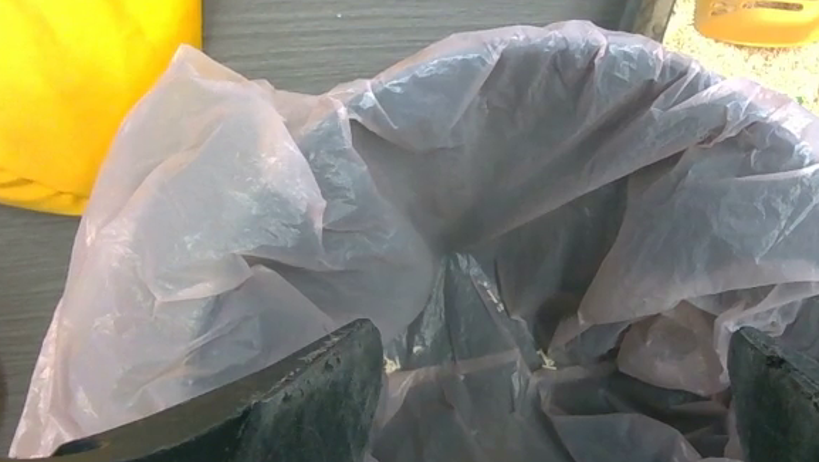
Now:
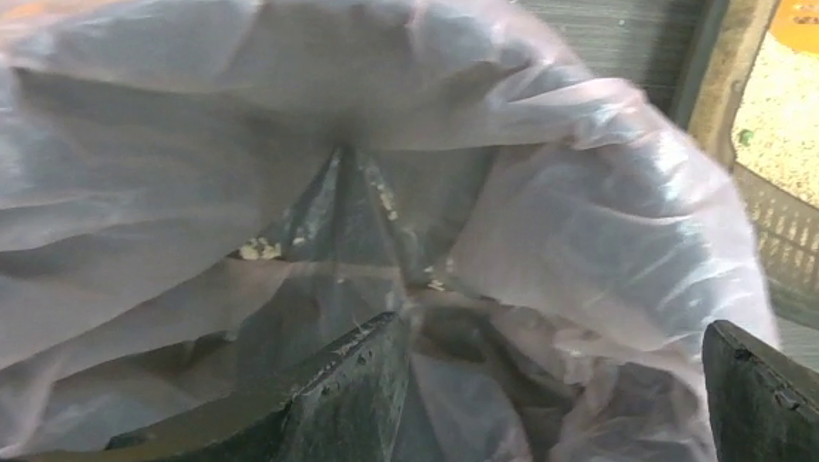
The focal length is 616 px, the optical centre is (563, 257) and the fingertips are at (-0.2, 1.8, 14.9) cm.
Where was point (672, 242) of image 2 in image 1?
[818, 184]
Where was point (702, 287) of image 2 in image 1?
out of view
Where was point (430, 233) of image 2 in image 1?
[540, 313]
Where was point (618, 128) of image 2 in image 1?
[755, 110]
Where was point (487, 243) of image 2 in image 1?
[635, 263]
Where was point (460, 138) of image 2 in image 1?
[607, 171]
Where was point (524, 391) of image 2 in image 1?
[673, 421]
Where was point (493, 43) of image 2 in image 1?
[657, 62]
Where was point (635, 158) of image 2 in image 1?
[772, 130]
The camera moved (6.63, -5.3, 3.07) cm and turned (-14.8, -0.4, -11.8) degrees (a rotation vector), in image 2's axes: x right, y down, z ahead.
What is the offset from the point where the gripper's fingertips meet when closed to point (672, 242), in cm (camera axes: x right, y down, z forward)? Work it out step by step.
Same point in image 1: (818, 184)
Lens distortion: small
Corrected for the turn = (818, 184) rotated by (14.8, 0.4, 11.8) degrees = (864, 74)
Parallax in x = 864 - 672 = 192 px
Pixels from centre = 864 - 563 = 301 px
Depth = (focal length · move right - pixels from centre · move ahead) / parallax = (616 · 6.63 - 301 · 3.07) / 192 = (4084.08 - 924.07) / 192 = 3160.01 / 192 = 16.5 cm
Right of the camera = (x - centre x) · depth / focal length = (672 - 563) · 16.5 / 616 = 2.9 cm
Down from the camera = (y - centre y) · depth / focal length = (242 - 257) · 16.5 / 616 = -0.4 cm
Offset = (right, down, depth) - fingertips = (2.9, -0.4, 16.5) - (-0.2, 1.8, 14.9) = (3.1, -2.2, 1.6) cm
Between the fingers? no
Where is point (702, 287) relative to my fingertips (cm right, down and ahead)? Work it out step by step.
Same point in image 1: out of view, so can't triangulate
Depth by eye ≈ 16.2 cm
Right of the camera = (x - centre x) · depth / focal length = (702 - 563) · 16.2 / 616 = 3.7 cm
Down from the camera = (y - centre y) · depth / focal length = (287 - 257) · 16.2 / 616 = 0.8 cm
Offset = (right, down, depth) - fingertips = (3.7, 0.8, 16.2) - (-0.2, 1.8, 14.9) = (3.9, -1.0, 1.3) cm
Between the fingers? no
